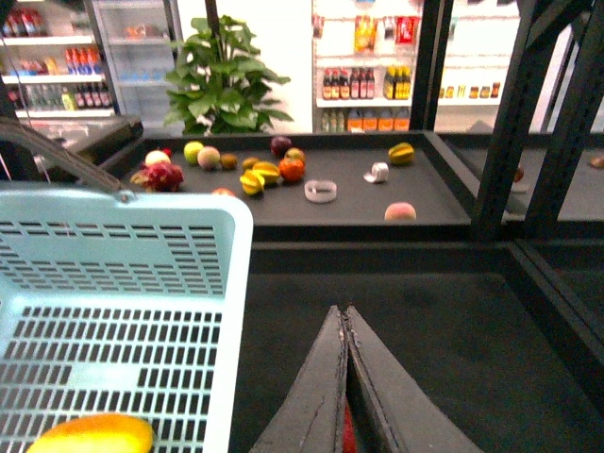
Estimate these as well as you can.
The sideways and vertical offset from the gripper's axis to the mango is 22.3 centimeters to the left and 30.4 centimeters down.
The axial distance from the jaws to the mango is 15.1 centimeters.
